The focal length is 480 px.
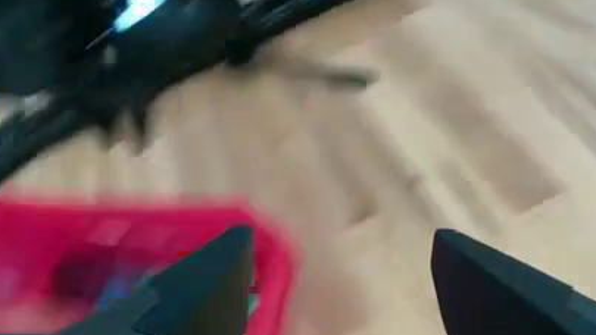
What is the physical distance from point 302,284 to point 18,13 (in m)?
0.28

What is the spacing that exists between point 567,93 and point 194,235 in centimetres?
35.1

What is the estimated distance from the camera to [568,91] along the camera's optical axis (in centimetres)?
42.9

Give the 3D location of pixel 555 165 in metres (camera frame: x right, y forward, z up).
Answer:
(0.212, 0.390, 0.002)

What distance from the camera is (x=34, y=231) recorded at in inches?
18.36

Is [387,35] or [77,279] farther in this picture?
[387,35]

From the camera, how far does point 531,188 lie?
384 millimetres

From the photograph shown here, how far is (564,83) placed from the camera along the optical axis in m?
0.43

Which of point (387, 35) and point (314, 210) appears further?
point (387, 35)

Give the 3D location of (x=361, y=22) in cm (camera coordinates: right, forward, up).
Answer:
(7.8, 58.4, 17.8)

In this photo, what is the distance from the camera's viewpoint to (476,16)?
1.726ft

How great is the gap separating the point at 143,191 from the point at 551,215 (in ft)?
1.30

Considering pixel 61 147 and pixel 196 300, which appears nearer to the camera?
pixel 196 300

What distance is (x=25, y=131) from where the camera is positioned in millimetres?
639

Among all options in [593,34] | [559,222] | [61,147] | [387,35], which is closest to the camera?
[559,222]

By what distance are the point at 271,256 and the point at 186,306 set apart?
0.969 ft

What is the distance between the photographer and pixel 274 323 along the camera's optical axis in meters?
0.34

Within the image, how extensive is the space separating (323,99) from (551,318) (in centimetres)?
46.7

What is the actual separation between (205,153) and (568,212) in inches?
13.93

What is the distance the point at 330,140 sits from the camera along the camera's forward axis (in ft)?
1.58

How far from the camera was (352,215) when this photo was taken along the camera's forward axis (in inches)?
16.58

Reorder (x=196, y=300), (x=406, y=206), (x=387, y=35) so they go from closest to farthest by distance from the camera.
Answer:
(x=196, y=300) < (x=406, y=206) < (x=387, y=35)

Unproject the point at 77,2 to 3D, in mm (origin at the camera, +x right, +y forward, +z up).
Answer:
(-123, 265, 92)
